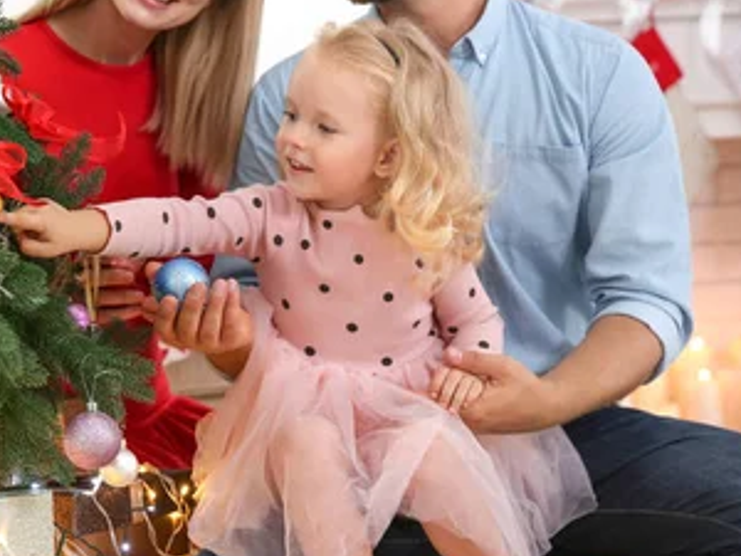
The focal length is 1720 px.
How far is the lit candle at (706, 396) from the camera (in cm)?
433.6
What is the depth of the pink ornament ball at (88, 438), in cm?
182.3
